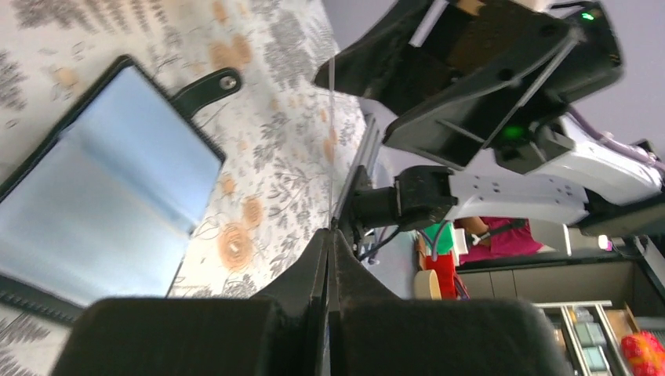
camera range to the spot at (27,37) - 17.5 centimeters
camera-nearest of the spot at (285,179) and the spot at (31,338) - the spot at (31,338)
the spot at (627,131) camera distance - 67.8 centimeters
camera range to the spot at (605,173) - 38.9 centimeters
foreground pick, the spot at (229,249) vs the spot at (67,215) - the spot at (67,215)
